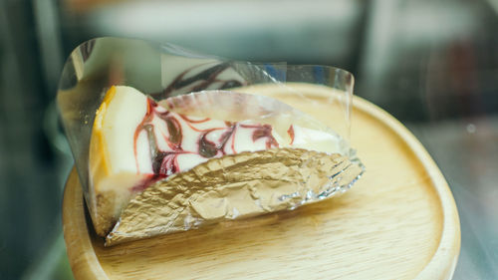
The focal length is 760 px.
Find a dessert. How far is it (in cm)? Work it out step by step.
Location: (204, 161)
Opposite edges: (89, 169), (356, 165)
Span in the image = sqrt((356 - 89)**2 + (169 - 165)**2) = 267 px
Actual span ~ 12.1 cm
Distance from the camera = focal length * actual span / span in the image = 760 * 12.1 / 267 = 34.4 cm
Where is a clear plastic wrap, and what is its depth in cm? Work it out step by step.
Location: (231, 104)
Opposite edges: (61, 113), (354, 154)
Span in the image = sqrt((354 - 61)**2 + (154 - 113)**2) = 296 px
Actual span ~ 14.3 cm
Distance from the camera = focal length * actual span / span in the image = 760 * 14.3 / 296 = 36.7 cm
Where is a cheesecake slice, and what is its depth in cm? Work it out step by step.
Location: (166, 147)
Opposite edges: (89, 159), (334, 138)
Span in the image = sqrt((334 - 89)**2 + (159 - 138)**2) = 246 px
Actual span ~ 11.1 cm
Distance from the camera = focal length * actual span / span in the image = 760 * 11.1 / 246 = 34.3 cm
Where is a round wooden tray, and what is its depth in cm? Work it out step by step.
Location: (308, 234)
Opposite edges: (69, 258), (451, 198)
Span in the image = sqrt((451 - 69)**2 + (258 - 198)**2) = 387 px
Actual span ~ 18.1 cm
Distance from the camera = focal length * actual span / span in the image = 760 * 18.1 / 387 = 35.5 cm
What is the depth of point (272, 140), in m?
0.35
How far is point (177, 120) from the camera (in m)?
0.36
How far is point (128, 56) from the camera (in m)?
0.38
